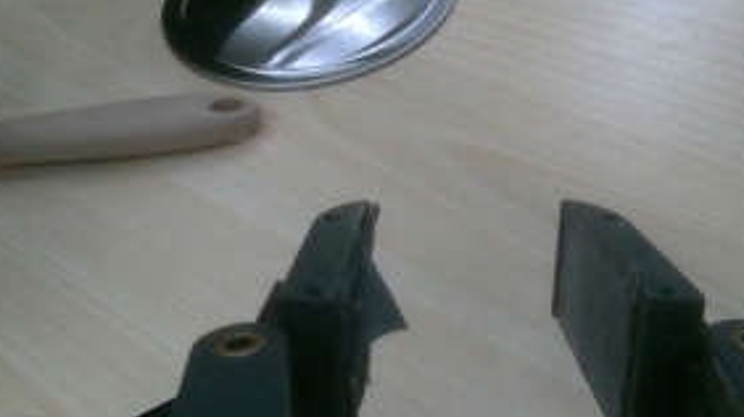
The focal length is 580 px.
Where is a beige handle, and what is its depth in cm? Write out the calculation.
Location: (170, 122)
Edge pixels: (93, 107), (99, 159)
Apparent size = √((99 − 93)² + (159 − 107)²) = 52 px
Physical size ≈ 2.2 cm
Distance = focal length × physical size ÷ apparent size = 580 × 2.2 ÷ 52 = 24.5 cm
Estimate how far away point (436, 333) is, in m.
0.18
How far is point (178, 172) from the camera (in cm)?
22.7
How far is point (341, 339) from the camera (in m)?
0.07
